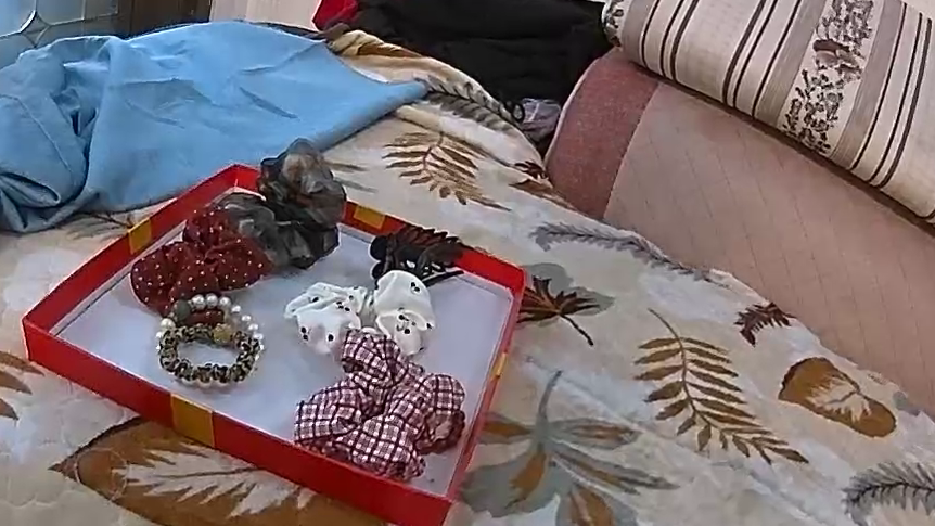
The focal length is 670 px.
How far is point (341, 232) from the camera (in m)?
0.54
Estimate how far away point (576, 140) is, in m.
0.78
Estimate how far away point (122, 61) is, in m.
0.64
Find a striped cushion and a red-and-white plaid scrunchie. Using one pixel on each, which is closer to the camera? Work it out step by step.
Striped cushion: pixel (722, 3), depth ≈ 61.9 cm
Red-and-white plaid scrunchie: pixel (392, 410), depth ≈ 35.0 cm
Comparison: 35.0 < 61.9
Closer to the camera: red-and-white plaid scrunchie
